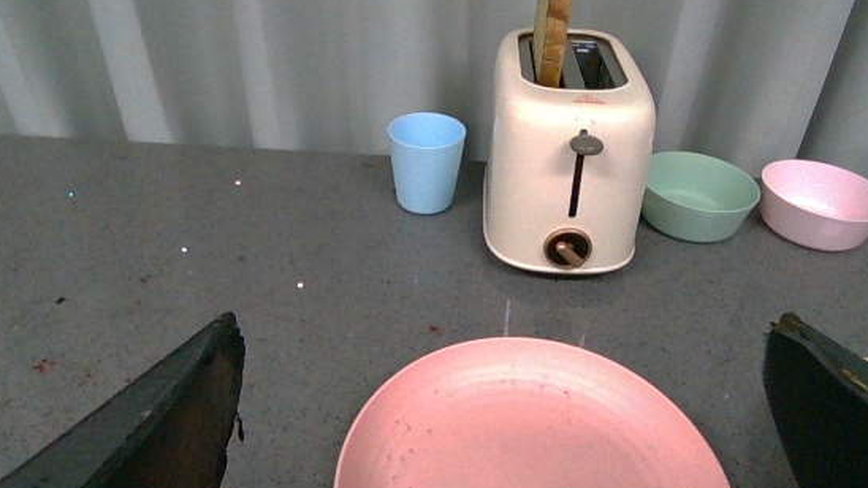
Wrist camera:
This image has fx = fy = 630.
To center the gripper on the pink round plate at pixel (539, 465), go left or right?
Right.
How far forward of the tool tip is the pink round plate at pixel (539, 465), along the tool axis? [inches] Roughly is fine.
7 in.
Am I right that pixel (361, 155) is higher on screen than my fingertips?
Yes.
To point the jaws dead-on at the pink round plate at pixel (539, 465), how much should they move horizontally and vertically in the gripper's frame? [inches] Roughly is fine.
2 in to the right, then 11 in down.
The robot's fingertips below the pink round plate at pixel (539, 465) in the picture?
No.
